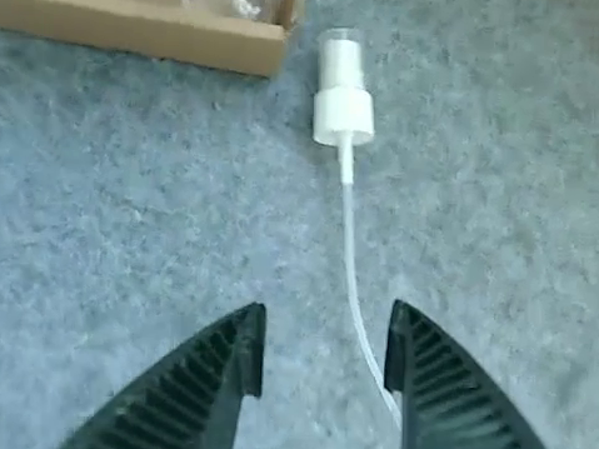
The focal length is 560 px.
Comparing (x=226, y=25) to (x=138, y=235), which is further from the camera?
(x=138, y=235)

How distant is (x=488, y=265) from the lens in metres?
0.230

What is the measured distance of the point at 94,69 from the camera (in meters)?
0.218

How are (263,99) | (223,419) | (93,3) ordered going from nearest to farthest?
(223,419) → (93,3) → (263,99)

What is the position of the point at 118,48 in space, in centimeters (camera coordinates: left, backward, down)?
(6.8, -21.3, -6.7)

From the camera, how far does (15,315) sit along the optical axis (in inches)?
8.03

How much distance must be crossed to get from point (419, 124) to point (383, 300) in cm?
7.5

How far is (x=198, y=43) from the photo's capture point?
19.8 cm

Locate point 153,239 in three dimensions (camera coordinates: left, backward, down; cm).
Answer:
(5.5, -21.3, 0.6)

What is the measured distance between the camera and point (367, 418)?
21.6 centimetres

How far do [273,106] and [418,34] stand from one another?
0.071 metres

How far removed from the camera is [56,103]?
21.5 centimetres

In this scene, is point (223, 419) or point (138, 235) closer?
point (223, 419)

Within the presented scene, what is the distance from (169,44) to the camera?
20.3cm

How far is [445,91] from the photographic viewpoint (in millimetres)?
237

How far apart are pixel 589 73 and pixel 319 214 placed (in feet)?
0.451

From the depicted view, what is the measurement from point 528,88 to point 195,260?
0.159m

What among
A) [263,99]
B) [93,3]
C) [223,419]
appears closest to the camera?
[223,419]

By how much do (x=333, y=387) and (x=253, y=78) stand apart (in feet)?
0.411

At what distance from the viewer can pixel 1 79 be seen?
21.3 centimetres

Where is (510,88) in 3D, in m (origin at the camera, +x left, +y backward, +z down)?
(-0.091, -0.241, -0.059)

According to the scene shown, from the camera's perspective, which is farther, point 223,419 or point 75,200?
point 75,200

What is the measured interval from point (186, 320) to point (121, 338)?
0.078 feet
